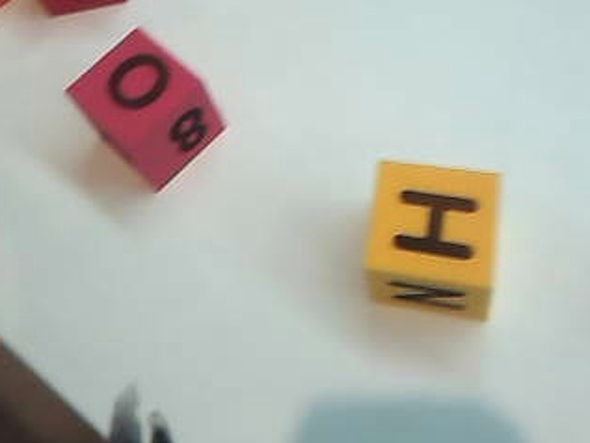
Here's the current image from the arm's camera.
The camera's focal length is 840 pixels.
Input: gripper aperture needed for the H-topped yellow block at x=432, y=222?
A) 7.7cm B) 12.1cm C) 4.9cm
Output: C
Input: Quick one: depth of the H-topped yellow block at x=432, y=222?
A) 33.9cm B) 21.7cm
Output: A
